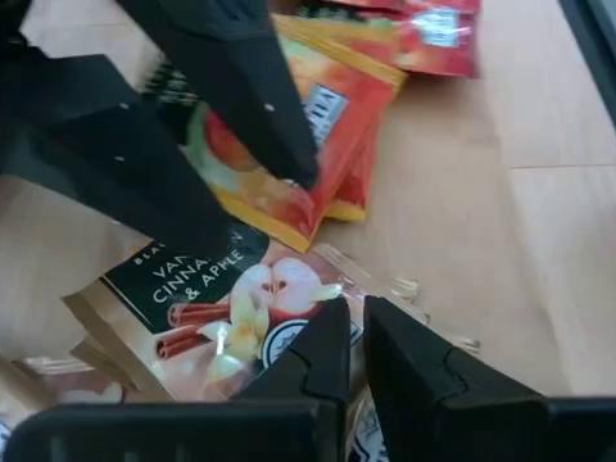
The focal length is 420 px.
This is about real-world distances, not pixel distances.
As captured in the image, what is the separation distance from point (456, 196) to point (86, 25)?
15.2 centimetres

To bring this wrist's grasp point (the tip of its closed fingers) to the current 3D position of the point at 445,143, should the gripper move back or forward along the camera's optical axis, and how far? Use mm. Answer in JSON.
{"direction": "forward", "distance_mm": 26}

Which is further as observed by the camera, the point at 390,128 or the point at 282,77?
the point at 390,128

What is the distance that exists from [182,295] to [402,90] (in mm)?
99

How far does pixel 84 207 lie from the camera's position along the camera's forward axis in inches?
5.10

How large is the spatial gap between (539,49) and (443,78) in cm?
3.8

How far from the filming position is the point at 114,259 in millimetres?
123

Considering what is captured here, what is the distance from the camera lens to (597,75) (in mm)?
144

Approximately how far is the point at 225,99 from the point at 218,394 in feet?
0.234

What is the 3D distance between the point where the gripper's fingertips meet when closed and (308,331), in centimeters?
2.8

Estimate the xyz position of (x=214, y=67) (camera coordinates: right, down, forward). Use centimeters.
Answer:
(-2.0, -3.6, 9.2)

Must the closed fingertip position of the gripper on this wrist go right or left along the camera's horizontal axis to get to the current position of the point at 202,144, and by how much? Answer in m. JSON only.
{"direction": "left", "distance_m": 0.043}

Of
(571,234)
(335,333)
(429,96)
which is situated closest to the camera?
(335,333)

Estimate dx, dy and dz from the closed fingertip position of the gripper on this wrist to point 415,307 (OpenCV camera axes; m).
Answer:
(0.017, 0.000, 0.002)

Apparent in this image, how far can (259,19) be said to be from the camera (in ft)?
0.322

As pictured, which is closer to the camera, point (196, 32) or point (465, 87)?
point (196, 32)

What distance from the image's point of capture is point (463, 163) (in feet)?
0.431

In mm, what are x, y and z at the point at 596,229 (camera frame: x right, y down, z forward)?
(86, -1, 121)

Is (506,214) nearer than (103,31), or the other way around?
(506,214)

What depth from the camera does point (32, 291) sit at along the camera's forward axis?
0.120m

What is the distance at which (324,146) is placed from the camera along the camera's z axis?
12.3 centimetres

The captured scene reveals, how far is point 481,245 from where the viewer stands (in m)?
0.121

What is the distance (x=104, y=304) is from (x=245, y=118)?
0.208 ft

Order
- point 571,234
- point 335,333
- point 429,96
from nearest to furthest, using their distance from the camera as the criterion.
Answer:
point 335,333 → point 571,234 → point 429,96

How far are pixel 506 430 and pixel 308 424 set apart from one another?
2.2cm

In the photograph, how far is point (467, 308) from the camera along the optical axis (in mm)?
114

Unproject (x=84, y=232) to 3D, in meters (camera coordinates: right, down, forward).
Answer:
(-0.068, 0.001, 0.126)
